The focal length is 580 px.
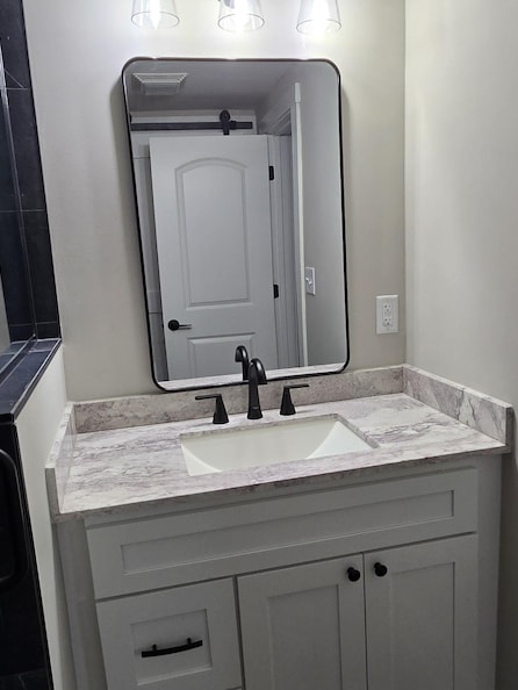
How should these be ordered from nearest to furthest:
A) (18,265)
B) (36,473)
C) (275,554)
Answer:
(36,473)
(275,554)
(18,265)

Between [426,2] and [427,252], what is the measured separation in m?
0.66

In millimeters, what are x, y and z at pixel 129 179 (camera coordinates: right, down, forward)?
(-353, -451, 1608)

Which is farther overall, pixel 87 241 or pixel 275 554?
pixel 87 241

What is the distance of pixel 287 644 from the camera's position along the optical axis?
4.41 feet

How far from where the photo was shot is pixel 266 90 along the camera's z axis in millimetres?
1639

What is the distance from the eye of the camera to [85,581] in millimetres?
1260

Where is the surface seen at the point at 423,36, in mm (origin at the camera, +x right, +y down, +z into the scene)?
(452, -846, 1611)

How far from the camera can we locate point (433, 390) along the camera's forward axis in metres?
1.68

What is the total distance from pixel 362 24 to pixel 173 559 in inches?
60.1

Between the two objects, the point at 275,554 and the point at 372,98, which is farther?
the point at 372,98

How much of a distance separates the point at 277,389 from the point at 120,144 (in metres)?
0.82

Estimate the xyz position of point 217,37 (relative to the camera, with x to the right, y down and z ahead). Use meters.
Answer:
(-0.11, -0.83, 1.60)

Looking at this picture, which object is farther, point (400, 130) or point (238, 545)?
point (400, 130)

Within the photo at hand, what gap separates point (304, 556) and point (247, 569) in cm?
13

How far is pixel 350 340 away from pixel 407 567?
71 cm

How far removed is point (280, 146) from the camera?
65.3 inches

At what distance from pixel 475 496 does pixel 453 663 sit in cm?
45

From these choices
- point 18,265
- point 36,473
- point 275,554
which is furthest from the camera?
point 18,265

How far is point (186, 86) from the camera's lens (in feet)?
5.22

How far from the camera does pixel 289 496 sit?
4.23ft

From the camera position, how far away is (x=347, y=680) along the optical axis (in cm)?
138

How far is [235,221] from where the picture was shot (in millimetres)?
1665
